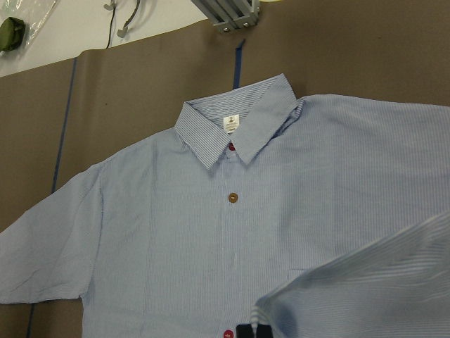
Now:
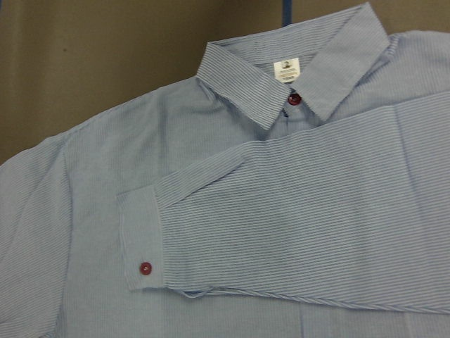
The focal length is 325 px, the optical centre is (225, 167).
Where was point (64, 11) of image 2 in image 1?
[105, 77]
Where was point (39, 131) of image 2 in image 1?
[88, 161]
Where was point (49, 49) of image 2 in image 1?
[96, 104]
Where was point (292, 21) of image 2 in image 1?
[239, 85]
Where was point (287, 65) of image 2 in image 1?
[231, 119]
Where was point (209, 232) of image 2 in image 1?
[174, 238]
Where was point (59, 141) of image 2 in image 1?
[98, 168]
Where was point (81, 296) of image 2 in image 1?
[103, 272]
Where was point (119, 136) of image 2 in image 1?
[130, 167]
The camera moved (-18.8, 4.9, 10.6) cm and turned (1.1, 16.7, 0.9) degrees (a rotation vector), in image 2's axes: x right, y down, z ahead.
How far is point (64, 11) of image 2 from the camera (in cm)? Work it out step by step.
Same point in image 1: (105, 77)
Lens distortion: small
With the camera's turn undone = (105, 77) rotated by (-1.1, -16.7, -0.9) degrees = (-20, 72)
Disparity in x = -20 - 64 = -84 px
Pixels from centre = -20 - 225 = -245 px
Depth = (focal length · move right - pixels from centre · move ahead) / disparity = (325 · (-18.8) - (-245) · 10.6) / (-84) = (-6110 - (-2597)) / (-84) = -3513 / (-84) = 41.8 cm
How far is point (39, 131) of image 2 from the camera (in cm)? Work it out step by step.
Same point in image 1: (88, 161)
Lens distortion: small
With the camera's turn undone = (88, 161) rotated by (-1.1, -16.7, -0.9) degrees = (-43, 170)
Disparity in x = -43 - 39 = -82 px
Pixels from centre = -43 - 225 = -268 px
Depth = (focal length · move right - pixels from centre · move ahead) / disparity = (325 · (-18.8) - (-268) · 10.6) / (-82) = (-6110 - (-2840.8)) / (-82) = -3269.2 / (-82) = 39.9 cm
